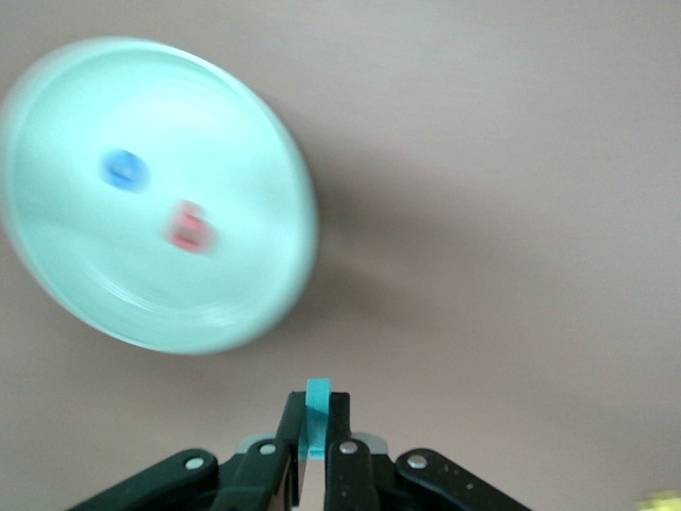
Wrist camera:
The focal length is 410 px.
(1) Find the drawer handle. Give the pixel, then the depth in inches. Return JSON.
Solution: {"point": null, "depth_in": null}
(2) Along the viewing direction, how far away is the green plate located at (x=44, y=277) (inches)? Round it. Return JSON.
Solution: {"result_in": 11}
